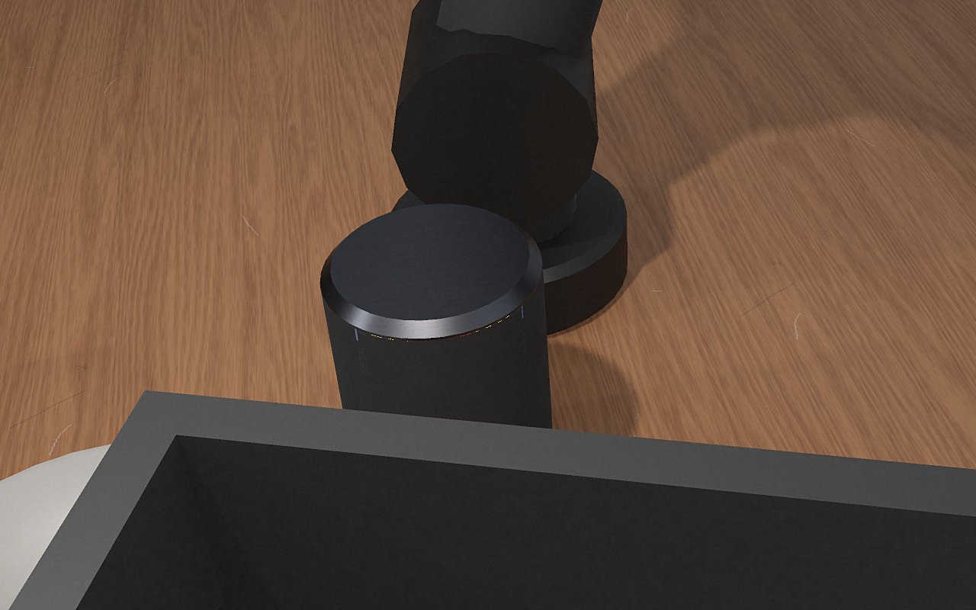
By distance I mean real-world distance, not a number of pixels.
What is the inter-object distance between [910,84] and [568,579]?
22.82 inches

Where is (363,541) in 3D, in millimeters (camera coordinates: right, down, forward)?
(-21, 40, 234)

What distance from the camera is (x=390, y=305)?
0.43 m

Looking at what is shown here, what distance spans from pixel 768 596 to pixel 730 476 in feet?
0.08

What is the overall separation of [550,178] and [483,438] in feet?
1.10

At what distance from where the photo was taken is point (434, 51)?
0.53 meters

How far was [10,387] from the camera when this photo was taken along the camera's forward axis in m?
0.59

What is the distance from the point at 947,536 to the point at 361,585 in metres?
0.10

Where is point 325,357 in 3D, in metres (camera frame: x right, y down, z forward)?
(-0.070, 0.023, 0.592)

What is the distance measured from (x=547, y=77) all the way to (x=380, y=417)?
1.028 ft

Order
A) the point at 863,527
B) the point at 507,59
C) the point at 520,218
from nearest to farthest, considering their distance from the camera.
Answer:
the point at 863,527, the point at 507,59, the point at 520,218

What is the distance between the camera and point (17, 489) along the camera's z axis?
1.678 feet

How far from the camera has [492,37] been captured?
20.64 inches

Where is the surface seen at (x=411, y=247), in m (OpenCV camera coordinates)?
(-0.026, -0.019, 0.460)

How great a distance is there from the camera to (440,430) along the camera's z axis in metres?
0.22

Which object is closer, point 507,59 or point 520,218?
point 507,59

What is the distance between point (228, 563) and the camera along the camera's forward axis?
246mm

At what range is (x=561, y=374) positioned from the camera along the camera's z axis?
0.57m

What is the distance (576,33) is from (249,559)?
0.33 meters

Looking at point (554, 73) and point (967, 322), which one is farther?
point (967, 322)

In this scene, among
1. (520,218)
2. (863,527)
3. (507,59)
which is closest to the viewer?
(863,527)

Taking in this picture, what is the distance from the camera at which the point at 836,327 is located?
58.3 cm

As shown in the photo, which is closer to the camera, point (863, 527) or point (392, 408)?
point (863, 527)
